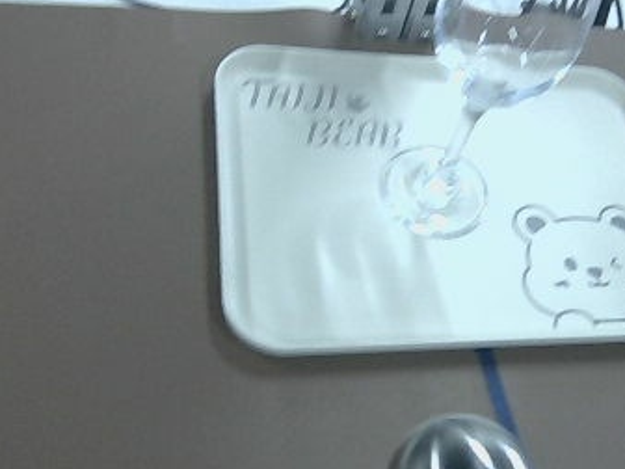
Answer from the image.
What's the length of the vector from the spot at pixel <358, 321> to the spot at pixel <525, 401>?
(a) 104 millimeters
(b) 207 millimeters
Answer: (a) 104 millimeters
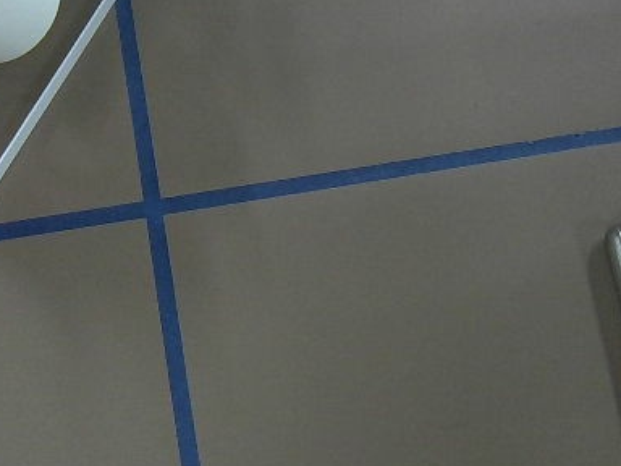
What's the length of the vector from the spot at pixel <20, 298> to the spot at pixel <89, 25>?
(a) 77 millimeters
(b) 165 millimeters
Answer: (b) 165 millimeters
